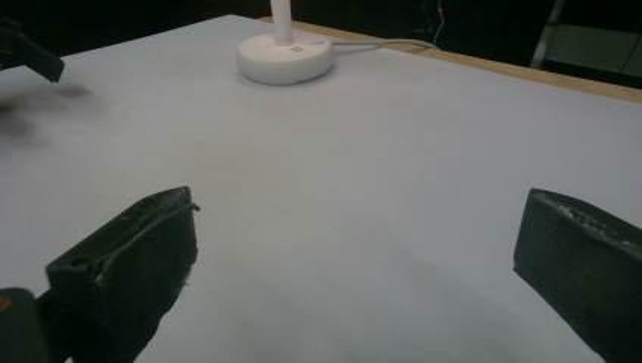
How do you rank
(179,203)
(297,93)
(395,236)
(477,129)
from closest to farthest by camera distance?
(179,203)
(395,236)
(477,129)
(297,93)

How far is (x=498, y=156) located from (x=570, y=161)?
5.2 centimetres

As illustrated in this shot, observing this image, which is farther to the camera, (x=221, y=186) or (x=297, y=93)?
(x=297, y=93)

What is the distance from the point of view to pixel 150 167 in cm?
26.1

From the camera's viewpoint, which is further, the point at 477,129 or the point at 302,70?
the point at 302,70

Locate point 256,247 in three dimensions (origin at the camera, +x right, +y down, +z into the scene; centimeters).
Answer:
(-3.8, 3.9, 19.5)

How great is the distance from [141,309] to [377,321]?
121mm

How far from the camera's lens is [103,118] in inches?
12.81

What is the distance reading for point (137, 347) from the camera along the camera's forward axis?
63 millimetres

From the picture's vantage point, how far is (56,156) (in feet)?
0.906

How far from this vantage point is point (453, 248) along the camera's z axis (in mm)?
191

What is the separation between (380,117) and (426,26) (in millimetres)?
1813

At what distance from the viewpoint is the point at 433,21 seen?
1814 mm

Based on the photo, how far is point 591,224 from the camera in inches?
2.80

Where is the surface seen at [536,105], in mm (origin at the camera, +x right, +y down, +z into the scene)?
(214, -75, 323)

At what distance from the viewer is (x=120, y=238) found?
0.201ft

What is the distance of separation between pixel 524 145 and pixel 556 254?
0.227 metres
